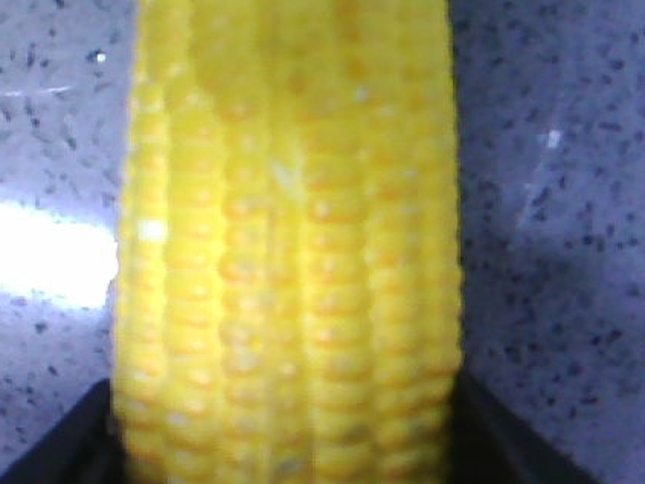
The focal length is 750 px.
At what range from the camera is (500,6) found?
12.9 centimetres

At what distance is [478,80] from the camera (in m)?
0.13

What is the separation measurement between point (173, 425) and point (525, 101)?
8.3 cm

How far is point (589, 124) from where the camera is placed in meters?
0.13

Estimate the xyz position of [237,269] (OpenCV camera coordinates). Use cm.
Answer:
(-0.9, 0.3, 8.3)

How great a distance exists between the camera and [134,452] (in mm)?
88

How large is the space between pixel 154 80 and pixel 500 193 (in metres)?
0.07

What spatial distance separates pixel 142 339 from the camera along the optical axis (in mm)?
86

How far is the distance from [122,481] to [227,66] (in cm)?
5.0

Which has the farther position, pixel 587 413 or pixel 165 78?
pixel 587 413

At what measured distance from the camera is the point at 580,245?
0.14 meters

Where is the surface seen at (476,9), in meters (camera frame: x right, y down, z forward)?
(0.026, -0.039, 0.129)

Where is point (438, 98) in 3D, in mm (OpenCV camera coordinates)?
(14, -17, 91)

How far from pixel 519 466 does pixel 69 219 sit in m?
0.08

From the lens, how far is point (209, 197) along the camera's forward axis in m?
0.08

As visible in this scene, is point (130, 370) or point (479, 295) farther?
point (479, 295)

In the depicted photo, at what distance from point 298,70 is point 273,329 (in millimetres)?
29

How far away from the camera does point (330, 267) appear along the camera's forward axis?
0.08 m

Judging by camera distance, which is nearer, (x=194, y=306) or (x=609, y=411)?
(x=194, y=306)

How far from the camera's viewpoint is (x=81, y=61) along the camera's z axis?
0.12 meters
